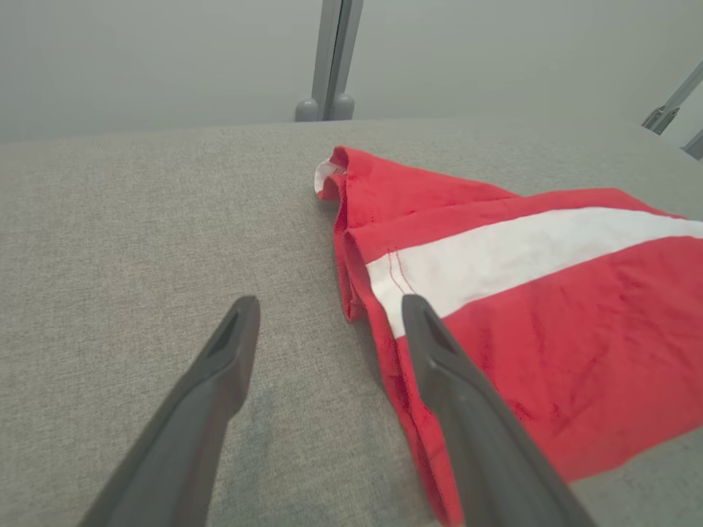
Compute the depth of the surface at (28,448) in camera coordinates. 12.9 centimeters
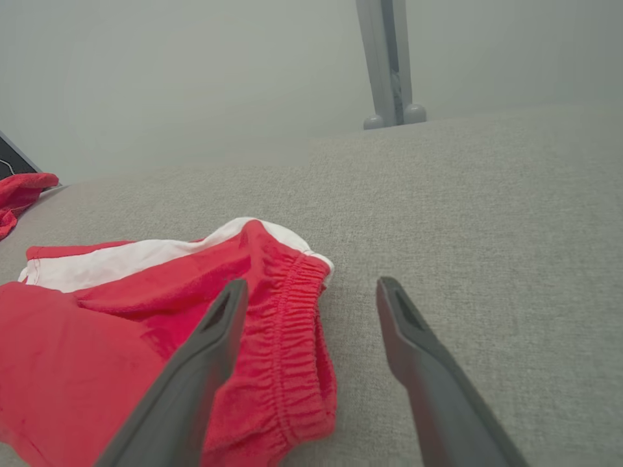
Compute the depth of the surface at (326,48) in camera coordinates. 54.5 centimeters
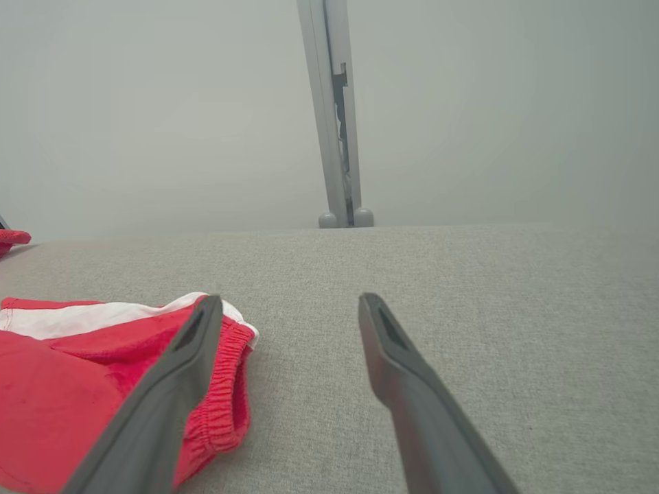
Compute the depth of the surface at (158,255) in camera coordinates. 40.6 centimeters
